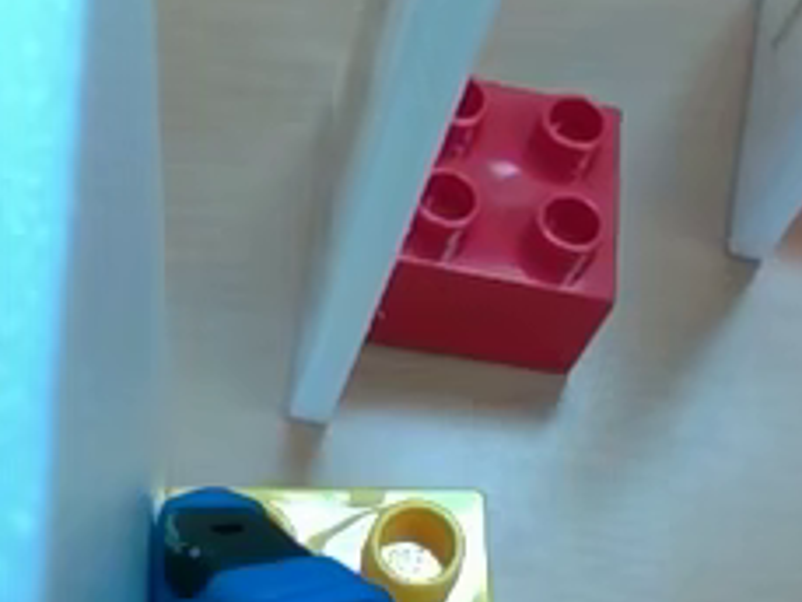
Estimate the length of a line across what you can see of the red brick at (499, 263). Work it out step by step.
Real size ≈ 3.8 cm
Edge pixels: (483, 363), (530, 87)
Size in pixels = √((530 - 483)² + (363 - 87)²) = 280 px
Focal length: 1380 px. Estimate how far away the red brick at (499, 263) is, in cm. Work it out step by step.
Depth = focal length · real size / size in pixels = 1380 · 3.8 / 280 = 18.7 cm
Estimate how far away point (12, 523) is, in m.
0.06
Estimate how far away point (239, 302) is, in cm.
20.3
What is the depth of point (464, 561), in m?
0.14
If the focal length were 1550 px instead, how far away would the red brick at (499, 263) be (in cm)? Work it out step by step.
Depth = focal length · real size / size in pixels = 1550 · 3.8 / 280 = 21.0 cm
